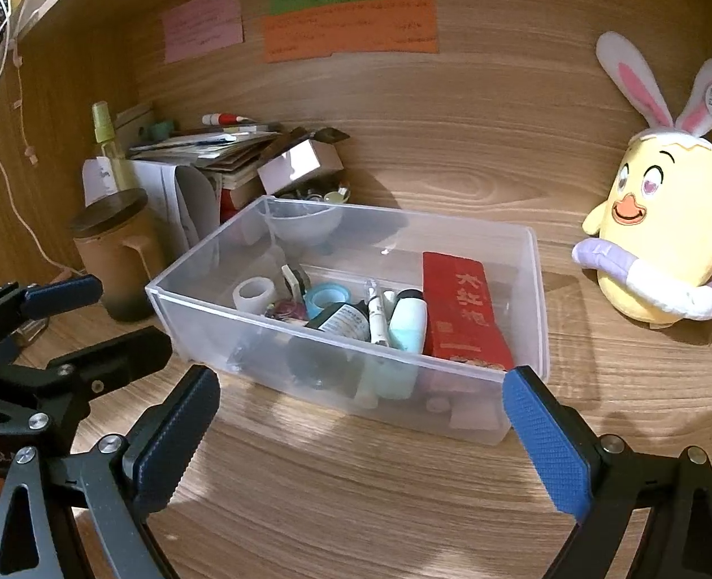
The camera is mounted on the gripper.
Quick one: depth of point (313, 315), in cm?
28.3

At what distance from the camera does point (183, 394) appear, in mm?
82

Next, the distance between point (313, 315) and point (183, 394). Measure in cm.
20.1

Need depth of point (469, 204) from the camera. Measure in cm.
38.2

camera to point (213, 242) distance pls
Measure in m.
0.272

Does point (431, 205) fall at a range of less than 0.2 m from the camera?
No

